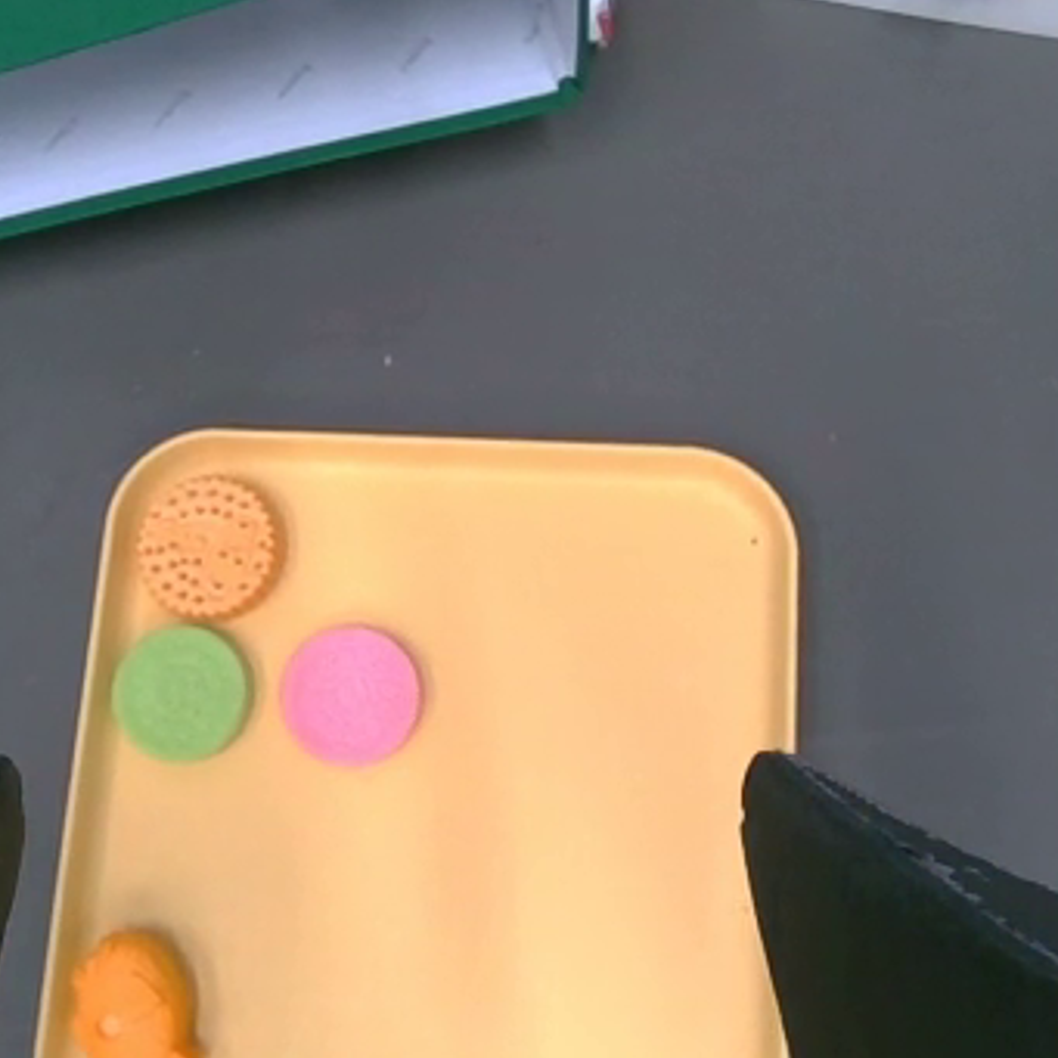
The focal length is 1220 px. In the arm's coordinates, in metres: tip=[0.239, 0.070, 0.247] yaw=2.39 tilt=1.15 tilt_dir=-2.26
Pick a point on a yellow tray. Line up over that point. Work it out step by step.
Yellow tray: pixel (504, 947)
Going straight down, the gripper lands at: (485, 886)
Offset right in the picture: about 0.005 m
Offset up in the picture: about -0.019 m
Picture right, in the arm's axes = (cos(yaw), sin(yaw)) = (cos(2.39), sin(2.39)) = (-0.731, 0.683)
Picture up, in the arm's axes = (-sin(yaw), cos(yaw)) = (-0.683, -0.731)
Move = offset right * picture right + offset up * picture up = 0.005 * (-0.731, 0.683) + (-0.019) * (-0.683, -0.731) = (0.009, 0.017) m
Goal = tip + move = (0.239, 0.070) + (0.009, 0.017) = (0.248, 0.087) m
Distance to move = sqrt(0.009^2 + 0.017^2) = 0.019 m
Lined up before the move (within 0.02 m)? 0.019 < 0.02, so yes
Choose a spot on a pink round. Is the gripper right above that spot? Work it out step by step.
Pink round: pixel (352, 693)
Going straight down, the gripper lands at: (485, 886)
Offset right in the picture: about -0.042 m
Offset up in the picture: about 0.059 m
Picture right, in the arm's axes = (cos(yaw), sin(yaw)) = (cos(2.39), sin(2.39)) = (-0.731, 0.683)
Picture up, in the arm's axes = (-sin(yaw), cos(yaw)) = (-0.683, -0.731)
Move = offset right * picture right + offset up * picture up = -0.042 * (-0.731, 0.683) + 0.059 * (-0.683, -0.731) = (-0.010, -0.072) m
Goal = tip + move = (0.239, 0.070) + (-0.010, -0.072) = (0.229, -0.002) m
Distance to move = sqrt((-0.010)^2 + (-0.072)^2) = 0.073 m
Lined up (within 0.02 m)? 0.073 >= 0.02, so no
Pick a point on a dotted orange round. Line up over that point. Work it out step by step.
Dotted orange round: pixel (209, 547)
Going straight down, the gripper lands at: (485, 886)
Offset right in the picture: about -0.088 m
Offset up in the picture: about 0.107 m
Picture right, in the arm's axes = (cos(yaw), sin(yaw)) = (cos(2.39), sin(2.39)) = (-0.731, 0.683)
Picture up, in the arm's axes = (-sin(yaw), cos(yaw)) = (-0.683, -0.731)
Move = offset right * picture right + offset up * picture up = -0.088 * (-0.731, 0.683) + 0.107 * (-0.683, -0.731) = (-0.009, -0.138) m
Goal = tip + move = (0.239, 0.070) + (-0.009, -0.138) = (0.230, -0.068) m
Distance to move = sqrt((-0.009)^2 + (-0.138)^2) = 0.138 m
Lined up before the move (within 0.02 m)? 0.138 >= 0.02, so no
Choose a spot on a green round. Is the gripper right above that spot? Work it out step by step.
Green round: pixel (181, 693)
Going straight down, the gripper lands at: (485, 886)
Offset right in the picture: about -0.096 m
Offset up in the picture: about 0.061 m
Picture right, in the arm's axes = (cos(yaw), sin(yaw)) = (cos(2.39), sin(2.39)) = (-0.731, 0.683)
Picture up, in the arm's axes = (-sin(yaw), cos(yaw)) = (-0.683, -0.731)
Move = offset right * picture right + offset up * picture up = -0.096 * (-0.731, 0.683) + 0.061 * (-0.683, -0.731) = (0.029, -0.110) m
Goal = tip + move = (0.239, 0.070) + (0.029, -0.110) = (0.268, -0.040) m
Distance to move = sqrt(0.029^2 + (-0.110)^2) = 0.114 m
Lined up (within 0.02 m)? 0.114 >= 0.02, so no
